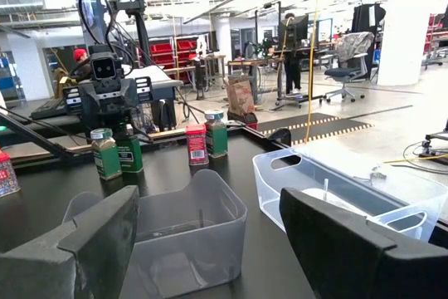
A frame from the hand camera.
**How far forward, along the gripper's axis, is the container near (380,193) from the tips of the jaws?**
0.249 metres

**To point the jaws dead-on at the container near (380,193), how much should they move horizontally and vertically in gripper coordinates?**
0.272 metres to the right, 0.137 metres down

